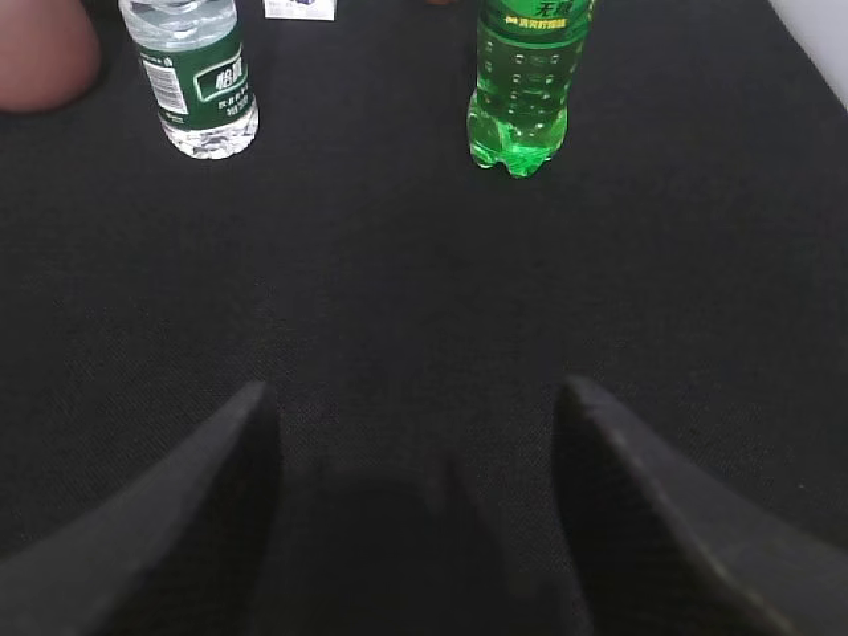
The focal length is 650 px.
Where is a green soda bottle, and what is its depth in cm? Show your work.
Position in the image: (525, 80)
Opposite edges: (476, 73), (568, 91)
Size in the image = sqrt((568 - 476)^2 + (91 - 73)^2) = 94 px
True size ≈ 5.0 cm
Distance from the camera = focal length * true size / size in the image = 650 * 5.0 / 94 = 34.6 cm
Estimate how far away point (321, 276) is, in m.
0.333
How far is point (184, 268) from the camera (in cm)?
33.2
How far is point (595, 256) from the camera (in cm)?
34.8
